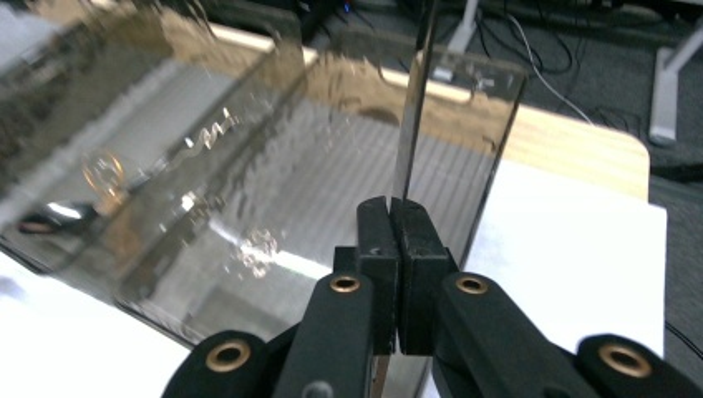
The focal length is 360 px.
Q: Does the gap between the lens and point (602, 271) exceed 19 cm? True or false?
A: True.
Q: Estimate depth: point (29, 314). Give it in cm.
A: 25.5 cm.
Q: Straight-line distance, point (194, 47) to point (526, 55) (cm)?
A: 144.7 cm.
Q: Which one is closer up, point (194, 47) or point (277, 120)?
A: Point (277, 120).
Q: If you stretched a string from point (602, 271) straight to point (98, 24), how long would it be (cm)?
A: 46.9 cm.
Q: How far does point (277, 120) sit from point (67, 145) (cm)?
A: 21.9 cm.
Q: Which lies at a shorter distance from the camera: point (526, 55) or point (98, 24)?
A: Point (98, 24).
